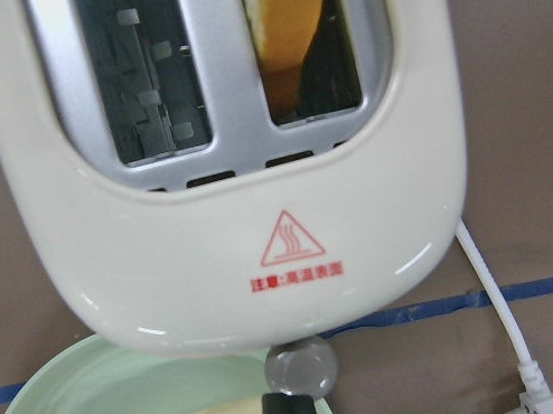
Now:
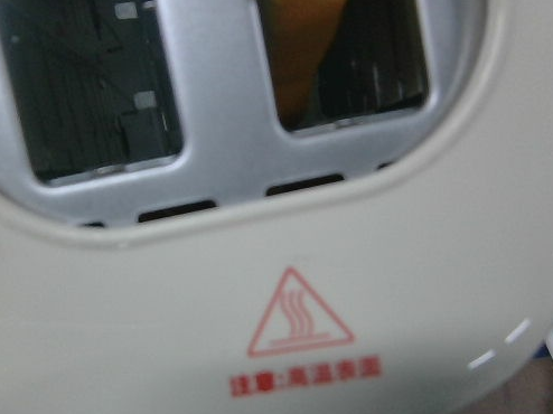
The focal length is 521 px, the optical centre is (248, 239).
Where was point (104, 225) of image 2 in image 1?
[166, 190]
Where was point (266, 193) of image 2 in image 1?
[266, 165]
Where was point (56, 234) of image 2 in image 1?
[138, 196]
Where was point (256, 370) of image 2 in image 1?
[267, 275]
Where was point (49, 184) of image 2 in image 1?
[128, 165]
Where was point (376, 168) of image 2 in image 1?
[333, 146]
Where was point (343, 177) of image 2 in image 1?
[313, 152]
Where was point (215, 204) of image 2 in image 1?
[234, 173]
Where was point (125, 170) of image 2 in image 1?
[175, 155]
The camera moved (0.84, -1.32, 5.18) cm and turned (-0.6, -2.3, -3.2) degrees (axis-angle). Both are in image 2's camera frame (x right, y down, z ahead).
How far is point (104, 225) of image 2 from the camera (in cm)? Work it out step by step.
In image 1: (166, 190)
Lens distortion: small
Without the rotation = (166, 190) rotated by (0.6, 2.3, 3.2) degrees = (190, 181)
Parallax in x = 190 - 104 = 86 px
Pixels from centre = 190 - 248 = -58 px
Depth = (focal length * move right - pixels from centre * move ahead) / parallax = (521 * 0.84 - (-58) * 5.18) / 86 = (437.64 - (-300.44)) / 86 = 738.08 / 86 = 8.6 cm
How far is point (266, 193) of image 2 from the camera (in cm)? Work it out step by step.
In image 1: (266, 165)
Lens distortion: small
Without the rotation = (266, 165) rotated by (0.6, 2.3, 3.2) degrees = (291, 161)
Parallax in y = 161 - 193 = -32 px
Pixels from centre = 161 - 239 = -78 px
Depth = (focal length * move down - pixels from centre * move ahead) / parallax = (521 * (-1.32) - (-78) * 5.18) / (-32) = (-687.72 - (-404.04)) / (-32) = -283.68 / (-32) = 8.9 cm
